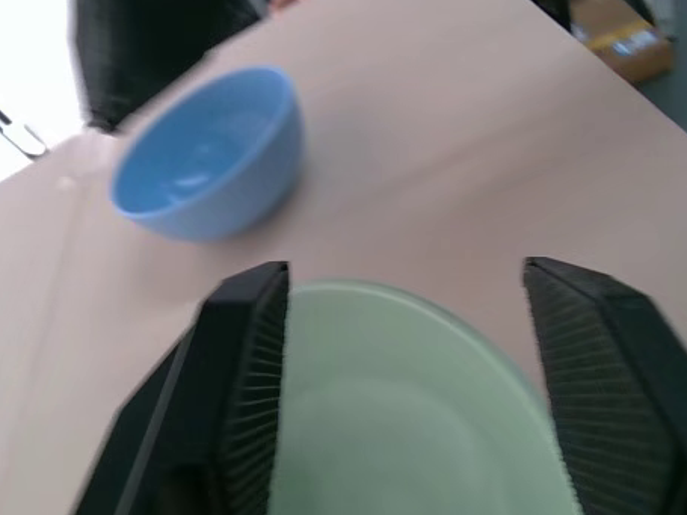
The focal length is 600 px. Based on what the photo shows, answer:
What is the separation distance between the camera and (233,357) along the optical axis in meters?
0.069

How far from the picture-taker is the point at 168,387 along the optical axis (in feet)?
0.222

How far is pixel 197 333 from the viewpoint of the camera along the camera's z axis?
0.073 metres

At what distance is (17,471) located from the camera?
14.51 inches

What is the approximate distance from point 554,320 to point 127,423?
5.9cm

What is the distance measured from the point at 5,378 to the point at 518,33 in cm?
43.2

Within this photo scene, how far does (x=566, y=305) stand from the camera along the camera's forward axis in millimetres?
82

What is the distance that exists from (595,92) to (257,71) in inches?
8.75

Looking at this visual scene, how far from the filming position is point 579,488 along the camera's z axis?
3.18 inches

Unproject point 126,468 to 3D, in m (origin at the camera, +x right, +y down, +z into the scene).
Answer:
(-0.023, 0.022, 0.063)

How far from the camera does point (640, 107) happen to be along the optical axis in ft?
0.947

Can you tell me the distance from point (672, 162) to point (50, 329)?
0.420m

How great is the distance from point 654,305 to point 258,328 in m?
0.049

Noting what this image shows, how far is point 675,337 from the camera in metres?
0.069

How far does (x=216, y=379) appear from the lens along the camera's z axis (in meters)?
0.067

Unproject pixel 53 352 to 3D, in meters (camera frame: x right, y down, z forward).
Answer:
(-0.205, 0.067, 0.426)

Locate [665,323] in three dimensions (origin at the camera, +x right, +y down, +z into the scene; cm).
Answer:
(3.8, 0.8, 7.1)
